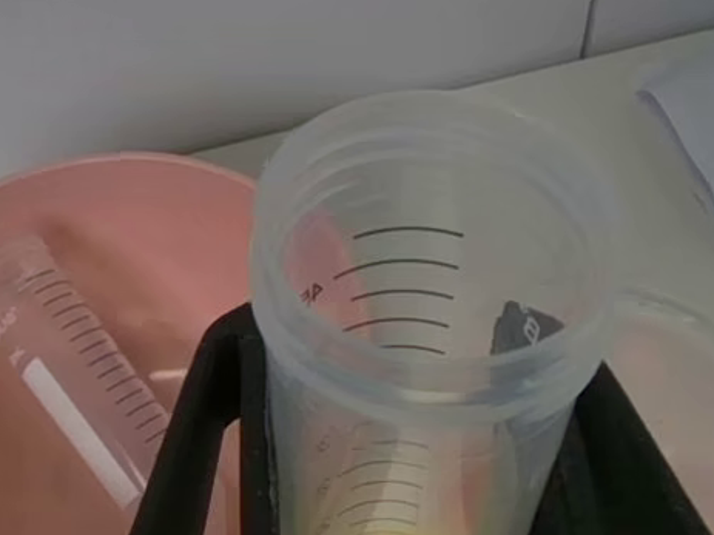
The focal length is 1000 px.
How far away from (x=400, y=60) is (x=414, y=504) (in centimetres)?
33.0

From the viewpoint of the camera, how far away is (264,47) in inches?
15.08

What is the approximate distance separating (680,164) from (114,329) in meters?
0.225

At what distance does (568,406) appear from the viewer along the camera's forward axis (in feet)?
0.316

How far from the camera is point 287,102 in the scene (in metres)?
0.408

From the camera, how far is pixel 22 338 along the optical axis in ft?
0.953

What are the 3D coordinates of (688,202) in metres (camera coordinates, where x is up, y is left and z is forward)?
(0.023, -0.125, 0.386)

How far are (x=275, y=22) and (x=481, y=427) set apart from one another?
306 millimetres

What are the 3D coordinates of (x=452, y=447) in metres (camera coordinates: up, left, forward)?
(-0.017, -0.009, 0.093)

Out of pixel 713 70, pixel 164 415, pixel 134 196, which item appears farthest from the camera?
pixel 713 70

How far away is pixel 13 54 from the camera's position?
0.351 m

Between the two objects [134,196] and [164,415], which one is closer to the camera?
[164,415]

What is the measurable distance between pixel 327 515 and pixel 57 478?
0.238 meters

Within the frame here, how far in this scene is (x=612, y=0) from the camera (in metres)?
0.420

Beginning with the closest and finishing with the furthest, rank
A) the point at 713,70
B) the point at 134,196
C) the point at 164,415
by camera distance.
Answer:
the point at 164,415 → the point at 134,196 → the point at 713,70

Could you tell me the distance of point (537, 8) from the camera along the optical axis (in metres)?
0.412

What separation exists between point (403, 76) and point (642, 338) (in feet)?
0.680

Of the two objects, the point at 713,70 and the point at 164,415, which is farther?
the point at 713,70

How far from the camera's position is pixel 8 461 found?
0.315m

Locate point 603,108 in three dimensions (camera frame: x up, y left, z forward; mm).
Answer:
(63, -99, 416)

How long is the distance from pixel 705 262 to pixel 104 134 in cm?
23.2

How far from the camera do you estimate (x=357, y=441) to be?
0.309 feet
